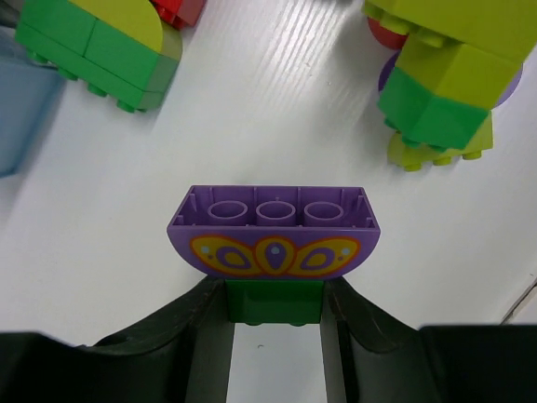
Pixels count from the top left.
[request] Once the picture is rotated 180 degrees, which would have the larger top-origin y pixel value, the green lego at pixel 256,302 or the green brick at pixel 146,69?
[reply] the green brick
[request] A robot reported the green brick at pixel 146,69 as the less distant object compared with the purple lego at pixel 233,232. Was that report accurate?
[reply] no
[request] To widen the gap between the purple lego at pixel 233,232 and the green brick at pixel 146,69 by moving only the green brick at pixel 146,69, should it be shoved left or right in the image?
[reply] left
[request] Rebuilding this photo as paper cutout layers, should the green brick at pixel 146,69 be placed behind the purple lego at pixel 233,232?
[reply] yes
